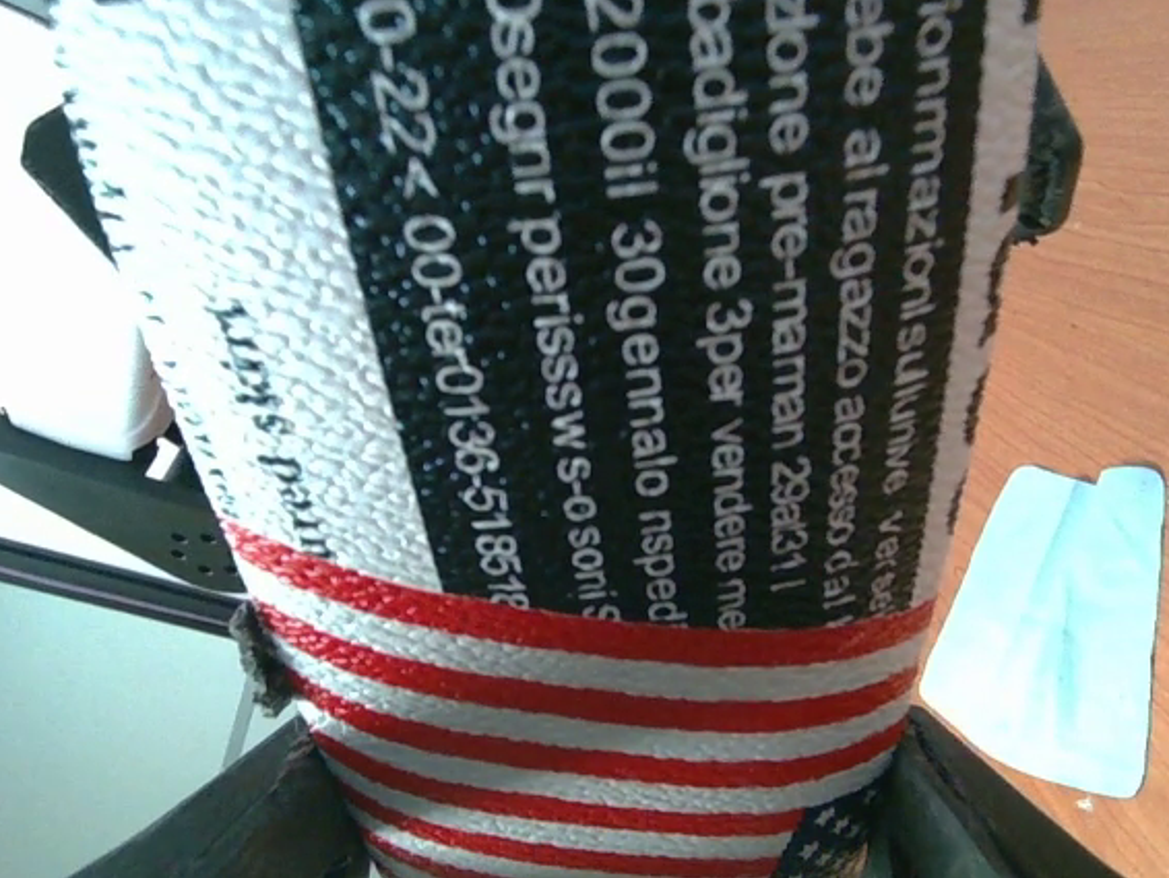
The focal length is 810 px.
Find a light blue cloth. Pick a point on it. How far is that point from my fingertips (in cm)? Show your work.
Where the fingertips would meet: pixel (619, 732), depth ≈ 9.6 cm
Light blue cloth: pixel (1041, 666), depth ≈ 35.8 cm
Forward = object depth − fingertip depth = 35.8 − 9.6 = 26.2 cm
Right of the fingertips ≈ 19.3 cm
Down from the fingertips ≈ 6.1 cm
Straight-line distance = √(forward² + right² + down²) = √(26.2² + 19.3² + 6.1²) = 33.1 cm
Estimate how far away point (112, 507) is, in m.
0.349
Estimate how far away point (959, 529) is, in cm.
44.3
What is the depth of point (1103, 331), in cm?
38.6
